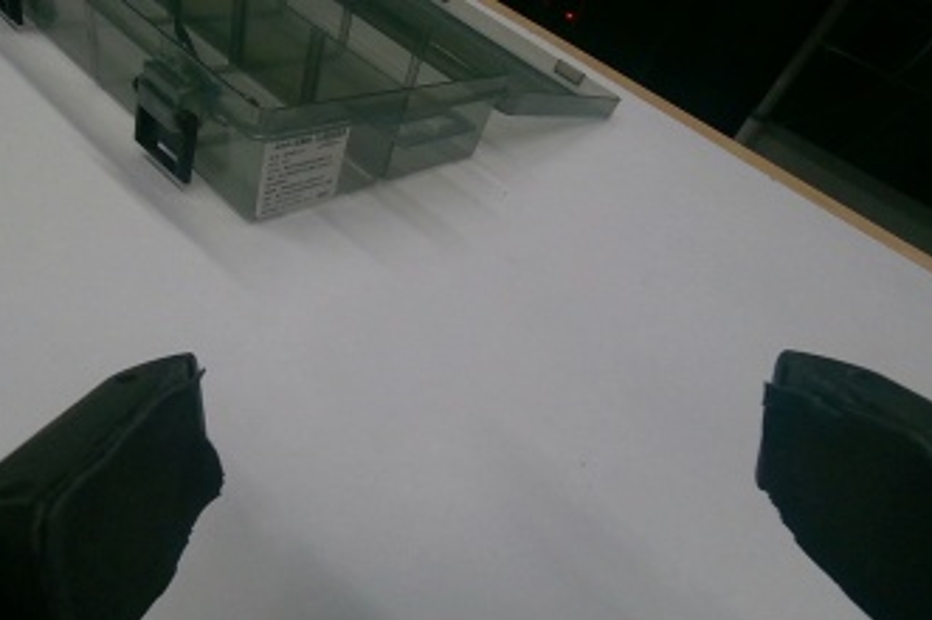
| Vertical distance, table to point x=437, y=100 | 38 mm |
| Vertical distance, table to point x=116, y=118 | 0 mm |
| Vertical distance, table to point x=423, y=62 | 24 mm |
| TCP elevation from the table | 51 mm |
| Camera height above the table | 129 mm |
